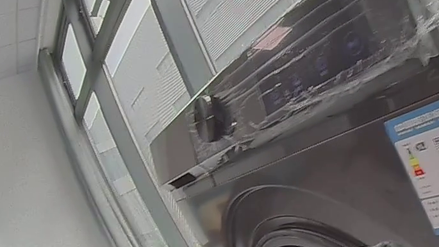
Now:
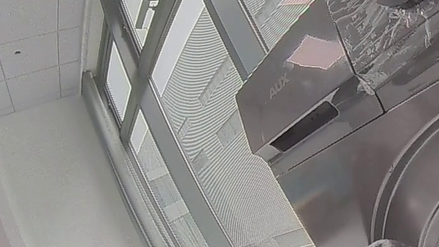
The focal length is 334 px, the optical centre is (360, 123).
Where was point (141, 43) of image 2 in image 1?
[96, 29]
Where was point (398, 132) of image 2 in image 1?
[225, 196]
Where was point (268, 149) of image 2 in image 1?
[168, 185]
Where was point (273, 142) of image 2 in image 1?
[170, 182]
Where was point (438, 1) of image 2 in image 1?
[225, 143]
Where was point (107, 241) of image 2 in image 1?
[61, 217]
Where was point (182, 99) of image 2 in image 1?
[131, 83]
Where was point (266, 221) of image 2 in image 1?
hidden
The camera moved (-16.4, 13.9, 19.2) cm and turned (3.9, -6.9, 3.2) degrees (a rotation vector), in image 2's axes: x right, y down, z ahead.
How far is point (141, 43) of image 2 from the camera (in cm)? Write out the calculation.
Match in image 1: (96, 29)
Lens distortion: too large to triangulate
Estimated depth ≈ 235.1 cm
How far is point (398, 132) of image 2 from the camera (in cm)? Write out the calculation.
Match in image 1: (225, 196)
Lens distortion: too large to triangulate
Estimated depth ≈ 27.6 cm
